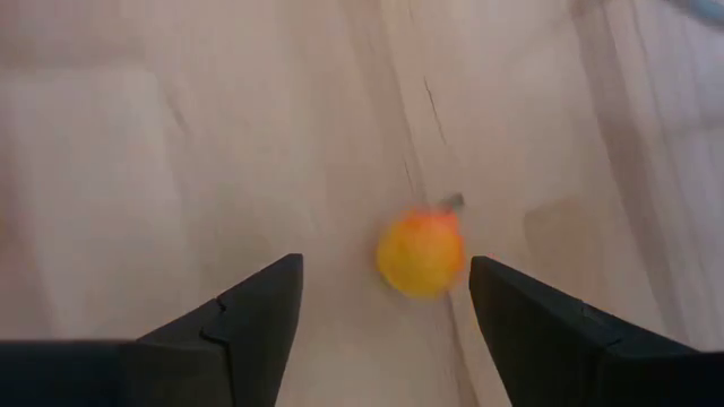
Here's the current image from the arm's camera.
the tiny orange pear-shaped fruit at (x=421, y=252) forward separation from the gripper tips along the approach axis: 0.015 meters.
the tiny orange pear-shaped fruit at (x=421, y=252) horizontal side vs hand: Right.
